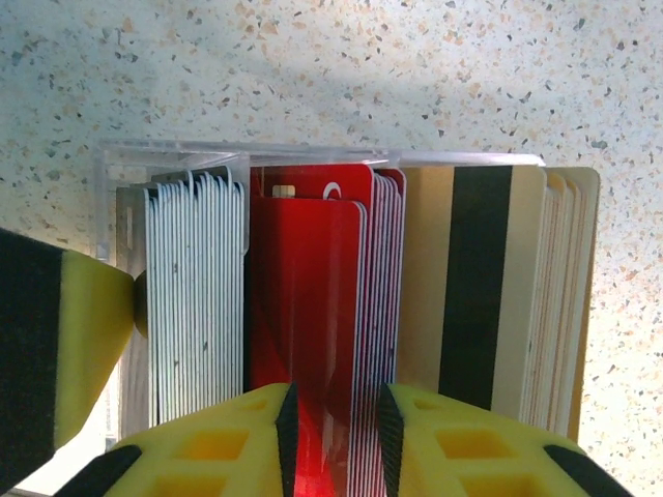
If the credit cards @ (197, 289) slid steadily leftward across the picture while the red card @ (312, 312) stayed put, would their side-to-side gap shrink at first? Format: JSON
Answer: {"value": "no"}
Switching this landscape shot to portrait by rotating it 90 degrees to the right, is the red card @ (312, 312) below or above the credit cards @ (197, 289)? Format: JSON
Answer: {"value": "below"}
